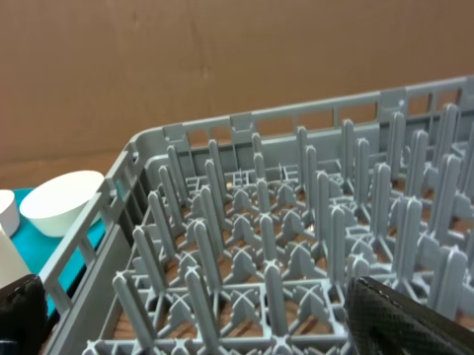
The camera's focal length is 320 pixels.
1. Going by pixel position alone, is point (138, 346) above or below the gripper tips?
below
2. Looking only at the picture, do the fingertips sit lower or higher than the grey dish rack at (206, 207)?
lower
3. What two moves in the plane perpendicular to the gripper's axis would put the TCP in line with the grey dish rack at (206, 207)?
right 8 millimeters / down 84 millimeters
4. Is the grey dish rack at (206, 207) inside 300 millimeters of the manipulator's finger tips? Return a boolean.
true
